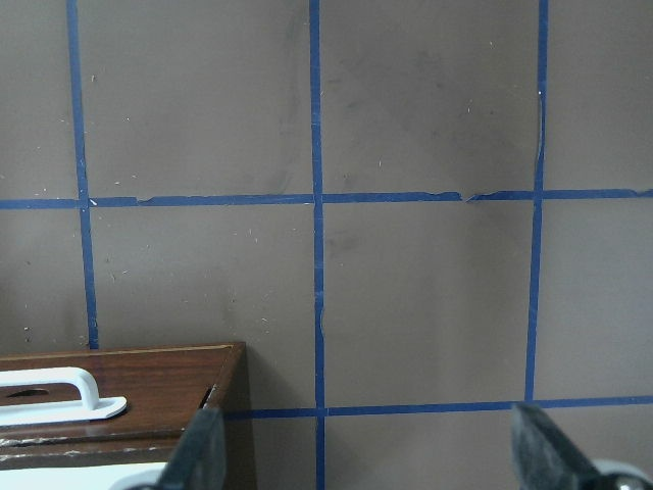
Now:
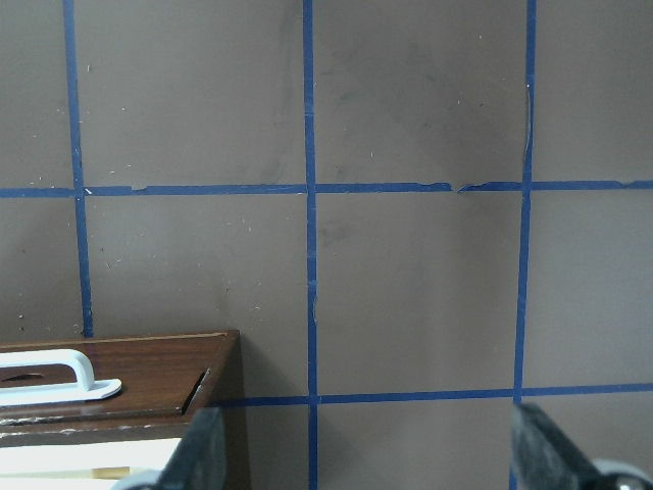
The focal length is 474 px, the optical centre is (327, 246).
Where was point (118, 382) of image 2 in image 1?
[123, 400]
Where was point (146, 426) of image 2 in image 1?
[151, 448]
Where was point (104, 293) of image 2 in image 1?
[109, 305]
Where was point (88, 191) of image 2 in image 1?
[93, 202]
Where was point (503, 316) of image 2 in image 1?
[514, 328]
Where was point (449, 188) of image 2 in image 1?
[458, 197]
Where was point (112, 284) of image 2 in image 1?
[118, 295]
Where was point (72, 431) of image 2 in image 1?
[77, 453]
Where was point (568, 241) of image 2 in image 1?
[581, 251]
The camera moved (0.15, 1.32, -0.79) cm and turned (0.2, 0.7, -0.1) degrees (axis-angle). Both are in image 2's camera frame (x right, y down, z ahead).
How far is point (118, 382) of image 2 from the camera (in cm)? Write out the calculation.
Same point in image 1: (123, 400)
Lens distortion: small
Corrected for the turn = (123, 400) rotated by (-0.2, -0.7, 0.1) degrees = (116, 402)
Disparity in y = 402 - 382 = 20 px
Pixels from centre = 402 - 246 = 156 px
Depth = (focal length · move down - pixels from centre · move ahead) / disparity = (474 · 1.32 - 156 · (-0.79)) / 20 = (625.68 - (-123.24)) / 20 = 748.92 / 20 = 37.4 cm
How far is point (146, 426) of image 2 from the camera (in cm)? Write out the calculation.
Same point in image 1: (151, 448)
Lens distortion: small
Corrected for the turn = (151, 448) rotated by (-0.2, -0.7, 0.1) degrees = (144, 451)
Disparity in y = 451 - 426 = 25 px
Pixels from centre = 451 - 246 = 205 px
Depth = (focal length · move down - pixels from centre · move ahead) / disparity = (474 · 1.32 - 205 · (-0.79)) / 25 = (625.68 - (-161.95)) / 25 = 787.63 / 25 = 31.5 cm
